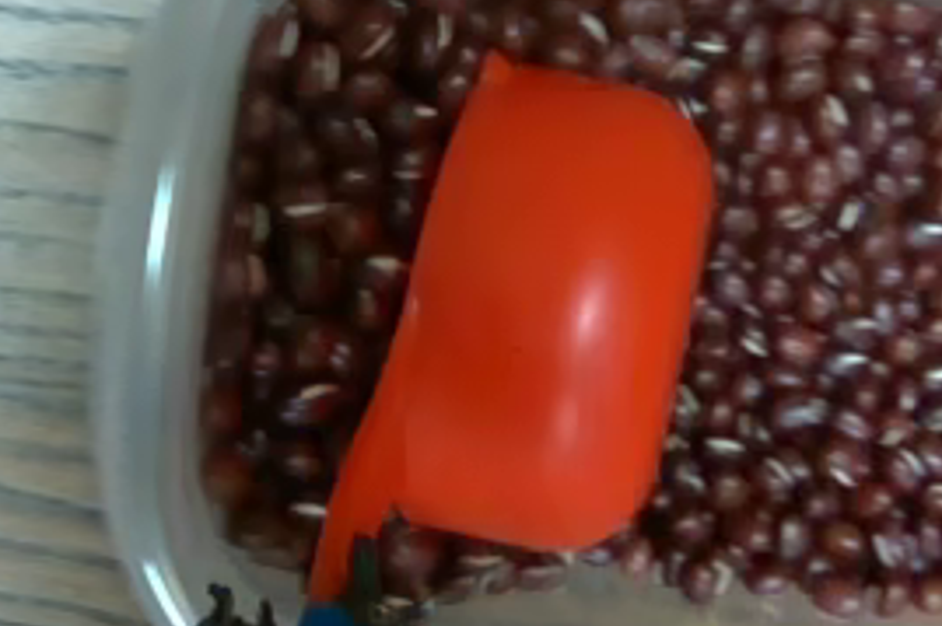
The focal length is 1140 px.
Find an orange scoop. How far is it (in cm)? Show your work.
Location: (520, 410)
Edge pixels: (476, 538), (624, 89)
Span in pixels = sqrt((624 - 476)^2 + (538 - 89)^2) = 473 px
Real span: about 5.5 cm
Distance = focal length * real span / span in pixels = 1140 * 5.5 / 473 = 13.3 cm
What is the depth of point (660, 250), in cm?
12.8
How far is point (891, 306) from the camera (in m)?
0.180
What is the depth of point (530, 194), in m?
0.126
